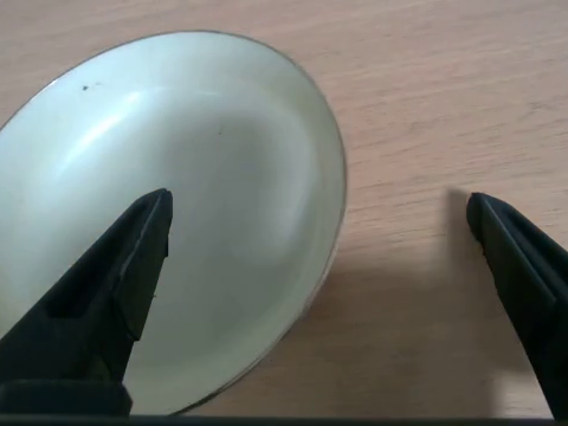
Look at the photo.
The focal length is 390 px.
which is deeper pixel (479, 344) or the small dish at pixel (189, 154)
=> The small dish at pixel (189, 154) is the farther one.
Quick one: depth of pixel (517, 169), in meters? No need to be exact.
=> It's roughly 0.15 m from the lens.
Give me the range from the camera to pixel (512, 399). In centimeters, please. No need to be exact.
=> 12 cm, roughly.
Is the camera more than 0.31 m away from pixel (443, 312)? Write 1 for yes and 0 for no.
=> 0
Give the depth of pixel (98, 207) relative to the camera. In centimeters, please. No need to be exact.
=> Close to 18 cm.
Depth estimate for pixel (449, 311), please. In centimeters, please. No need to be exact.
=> 14 cm from the camera.
